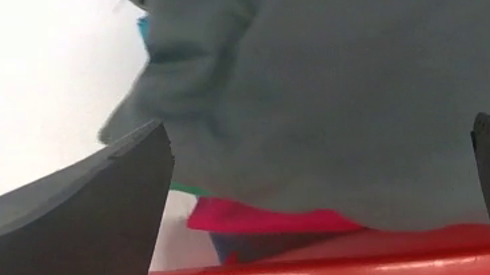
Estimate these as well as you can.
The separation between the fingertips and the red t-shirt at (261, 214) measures 15.0 centimetres.
